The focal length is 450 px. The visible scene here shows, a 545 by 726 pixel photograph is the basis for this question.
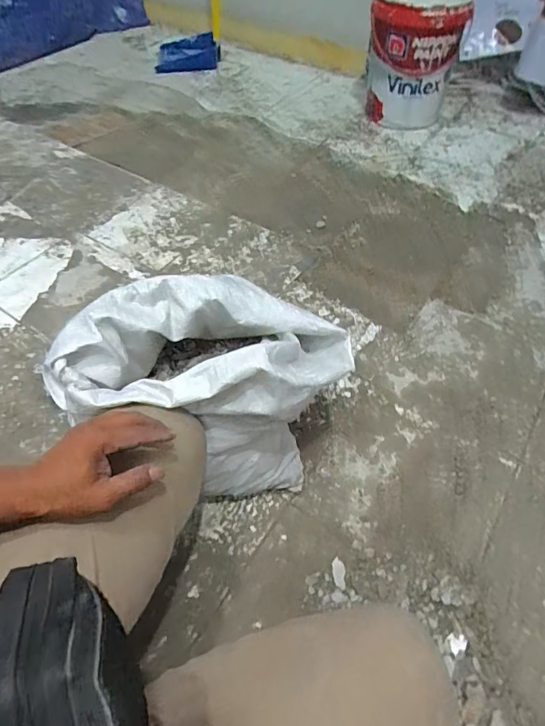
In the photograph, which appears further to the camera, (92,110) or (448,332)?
(92,110)

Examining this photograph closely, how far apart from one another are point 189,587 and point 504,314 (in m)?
0.859

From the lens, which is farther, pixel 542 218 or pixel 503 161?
pixel 503 161

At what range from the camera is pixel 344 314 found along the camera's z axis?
40.80 inches

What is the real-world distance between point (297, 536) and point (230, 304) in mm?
387

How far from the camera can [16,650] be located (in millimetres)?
238

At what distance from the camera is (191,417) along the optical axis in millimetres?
624

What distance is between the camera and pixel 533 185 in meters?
1.320

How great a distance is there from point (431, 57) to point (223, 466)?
140.4 centimetres

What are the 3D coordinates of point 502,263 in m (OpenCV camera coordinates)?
(0.575, -0.248, 1.116)

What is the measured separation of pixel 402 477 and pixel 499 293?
0.548 meters

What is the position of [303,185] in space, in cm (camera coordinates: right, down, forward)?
(9.7, -55.0, 138.1)

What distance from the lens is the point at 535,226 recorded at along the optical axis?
1.204 metres

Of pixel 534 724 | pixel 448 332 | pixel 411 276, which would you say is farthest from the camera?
pixel 411 276

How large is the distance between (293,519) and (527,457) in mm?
435

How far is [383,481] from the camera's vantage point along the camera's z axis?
0.790m

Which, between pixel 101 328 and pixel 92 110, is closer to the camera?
pixel 101 328

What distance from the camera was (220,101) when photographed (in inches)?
65.26

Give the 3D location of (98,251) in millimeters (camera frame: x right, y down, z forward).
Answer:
(-455, -293, 1186)

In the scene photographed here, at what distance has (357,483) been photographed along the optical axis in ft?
2.586

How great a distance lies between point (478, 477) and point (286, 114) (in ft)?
4.880

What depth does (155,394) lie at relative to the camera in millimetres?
587

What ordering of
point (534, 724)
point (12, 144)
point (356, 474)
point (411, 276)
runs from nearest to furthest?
1. point (534, 724)
2. point (356, 474)
3. point (411, 276)
4. point (12, 144)
